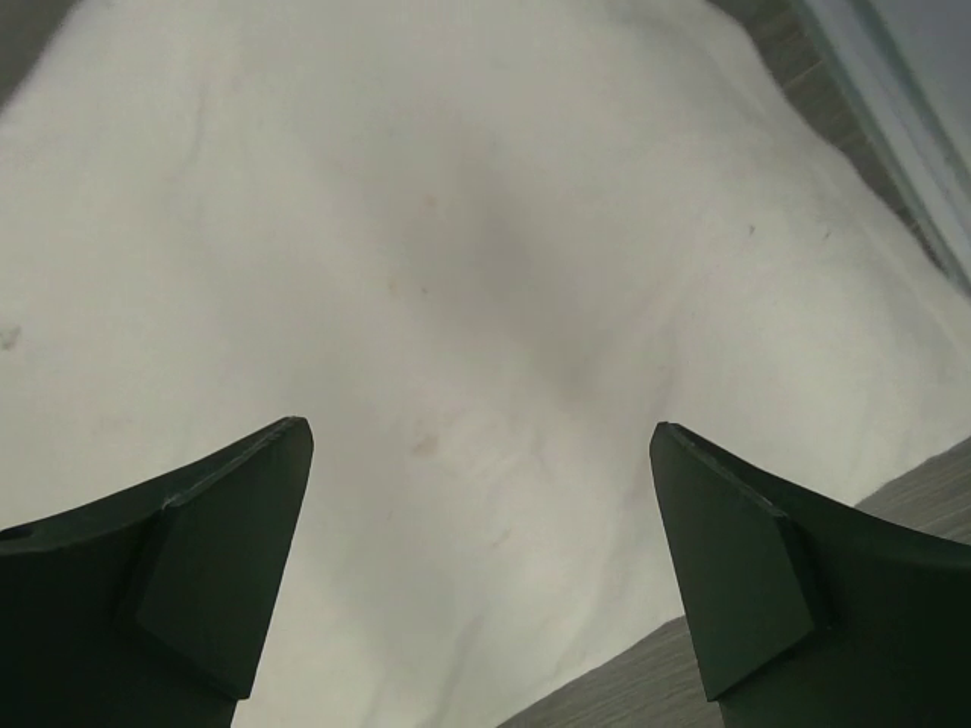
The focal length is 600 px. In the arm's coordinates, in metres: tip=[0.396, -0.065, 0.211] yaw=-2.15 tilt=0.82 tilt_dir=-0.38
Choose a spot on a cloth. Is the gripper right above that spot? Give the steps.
Cloth: pixel (480, 235)
Spot straight below the gripper: (552, 370)
Offset right in the image ≈ -0.042 m
Offset up in the image ≈ 0.075 m
Image right, in the arm's axes = (cos(yaw), sin(yaw)) = (cos(-2.15), sin(-2.15)) = (-0.547, -0.837)
Image up, in the arm's axes = (-sin(yaw), cos(yaw)) = (0.837, -0.547)
Move = offset right × image right + offset up × image up = -0.042 × (-0.547, -0.837) + 0.075 × (0.837, -0.547) = (0.086, -0.006) m
New position = tip + move = (0.396, -0.065) + (0.086, -0.006) = (0.482, -0.071) m
Length of the move = √(0.086² + (-0.006)²) = 0.086 m
Lined up (within 0.02 m)? 0.086 ≥ 0.02, so no
